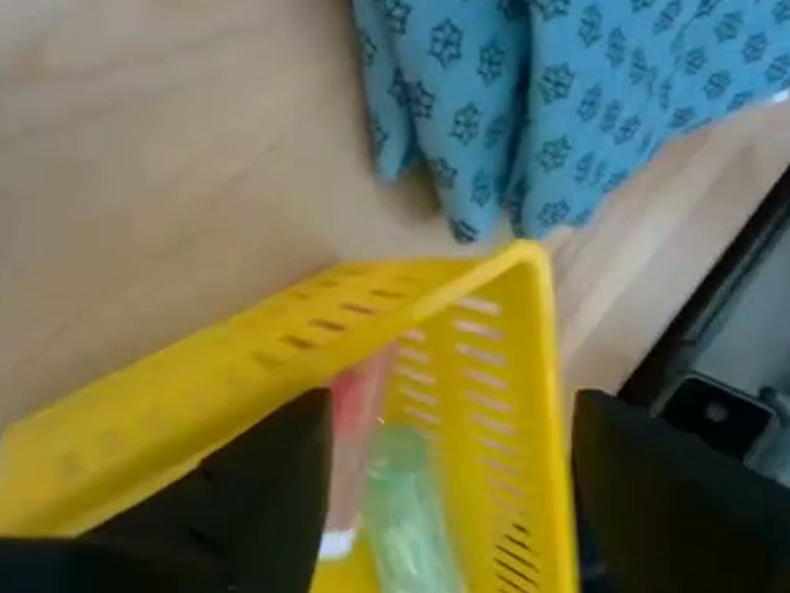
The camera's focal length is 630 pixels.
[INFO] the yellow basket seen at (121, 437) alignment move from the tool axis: Left 56 mm, down 3 mm
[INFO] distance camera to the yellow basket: 108 mm
